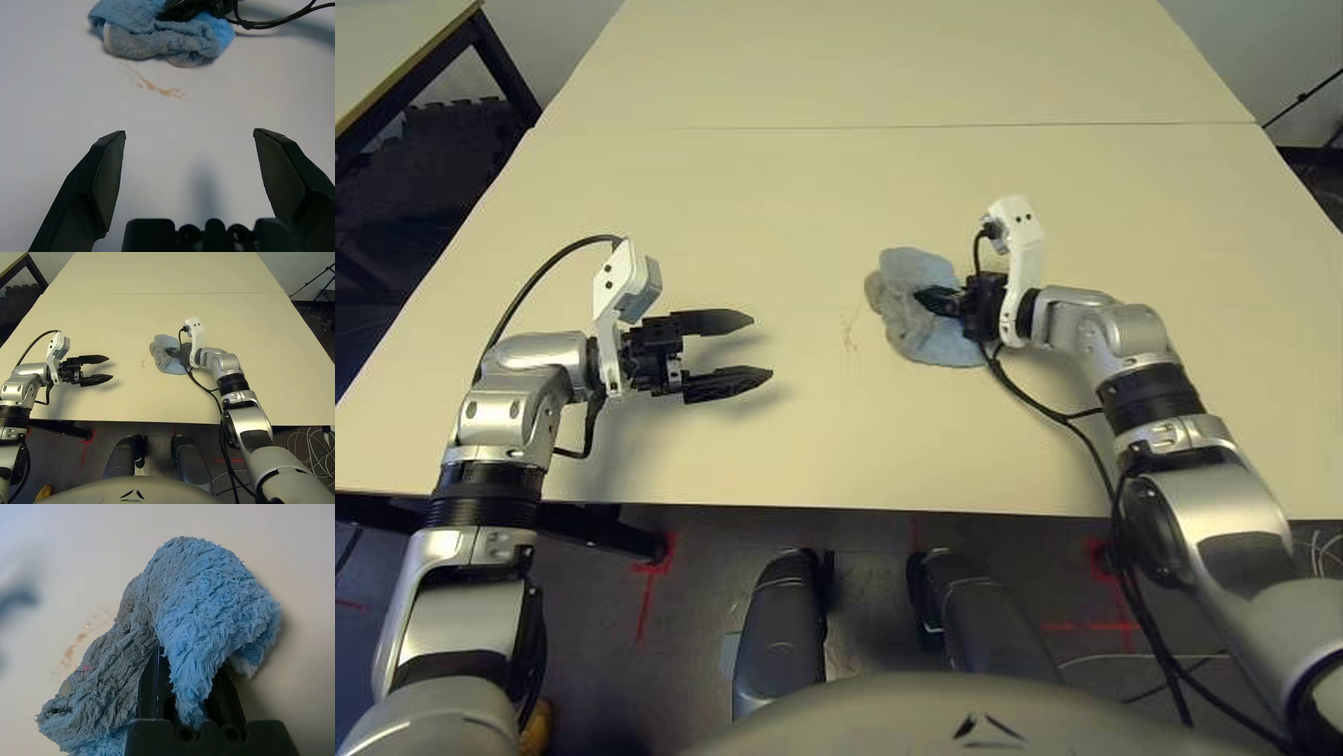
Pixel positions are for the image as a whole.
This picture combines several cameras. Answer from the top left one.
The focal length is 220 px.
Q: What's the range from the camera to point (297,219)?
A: 0.081m
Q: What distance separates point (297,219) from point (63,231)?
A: 0.081m
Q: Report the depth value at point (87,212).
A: 0.081m
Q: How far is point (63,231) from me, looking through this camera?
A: 0.068m
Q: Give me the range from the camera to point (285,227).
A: 0.060m
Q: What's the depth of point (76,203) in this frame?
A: 0.077m
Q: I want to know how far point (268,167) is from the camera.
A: 0.106m
